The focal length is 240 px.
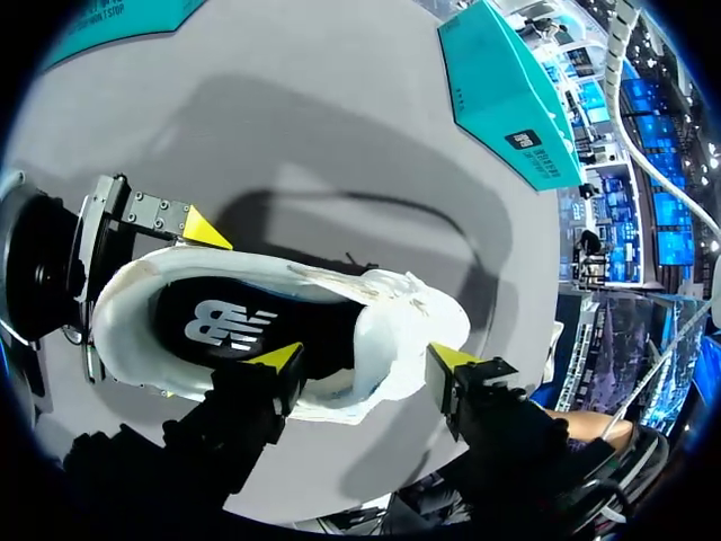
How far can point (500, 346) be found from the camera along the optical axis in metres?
0.37

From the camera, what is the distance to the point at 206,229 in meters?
0.12

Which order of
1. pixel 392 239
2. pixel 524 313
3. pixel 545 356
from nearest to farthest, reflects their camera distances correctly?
pixel 392 239 < pixel 524 313 < pixel 545 356

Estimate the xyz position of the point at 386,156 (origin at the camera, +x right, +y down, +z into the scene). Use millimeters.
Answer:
(23, -111, 239)

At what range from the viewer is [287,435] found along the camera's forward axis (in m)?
0.18

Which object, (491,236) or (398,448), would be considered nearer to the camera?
(398,448)

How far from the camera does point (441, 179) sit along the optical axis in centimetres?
28.1

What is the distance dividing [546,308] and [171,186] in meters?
0.80

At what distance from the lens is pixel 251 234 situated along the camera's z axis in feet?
0.57

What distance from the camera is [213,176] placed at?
6.08 inches

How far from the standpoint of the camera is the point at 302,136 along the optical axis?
19.2 cm

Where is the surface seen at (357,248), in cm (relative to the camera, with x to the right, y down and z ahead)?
(-0.7, -1.1, 22.2)

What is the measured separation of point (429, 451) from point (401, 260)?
12.65 inches

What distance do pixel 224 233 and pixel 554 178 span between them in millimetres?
602

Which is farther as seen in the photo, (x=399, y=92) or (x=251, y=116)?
(x=399, y=92)

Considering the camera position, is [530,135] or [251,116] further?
[530,135]

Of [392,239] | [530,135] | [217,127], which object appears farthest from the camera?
[530,135]

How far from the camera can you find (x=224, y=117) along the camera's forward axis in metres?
0.15

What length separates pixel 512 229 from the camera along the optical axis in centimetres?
38.5

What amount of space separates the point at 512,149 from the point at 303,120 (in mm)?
356

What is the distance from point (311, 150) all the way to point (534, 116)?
0.31 m

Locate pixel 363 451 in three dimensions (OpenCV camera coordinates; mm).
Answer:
(-3, 235, 224)

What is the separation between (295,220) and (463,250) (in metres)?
0.22
